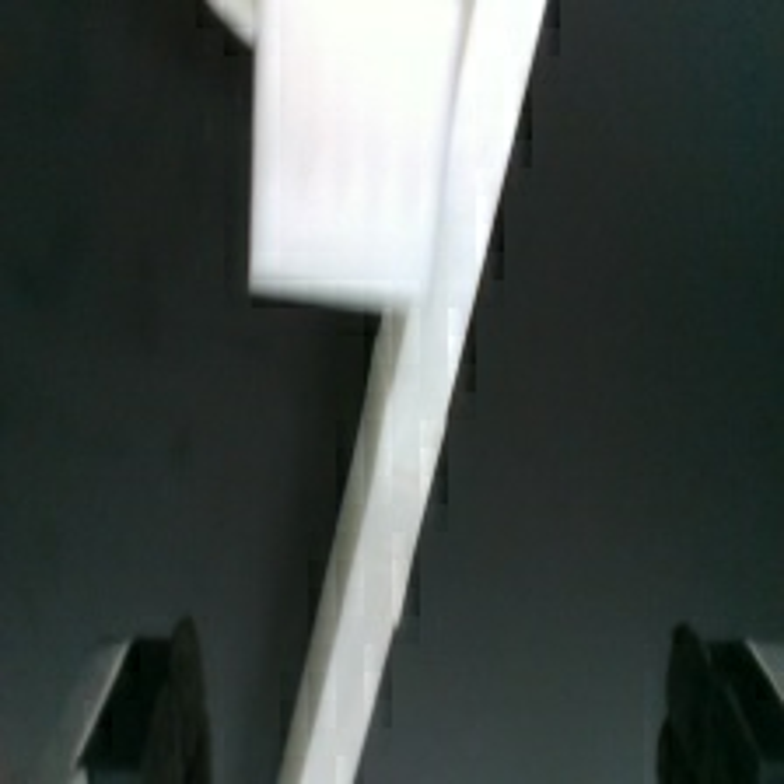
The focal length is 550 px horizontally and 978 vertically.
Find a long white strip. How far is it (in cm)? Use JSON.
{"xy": [421, 348], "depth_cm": 18.3}
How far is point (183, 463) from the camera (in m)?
0.206
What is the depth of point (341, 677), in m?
0.213
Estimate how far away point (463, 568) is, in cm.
24.3
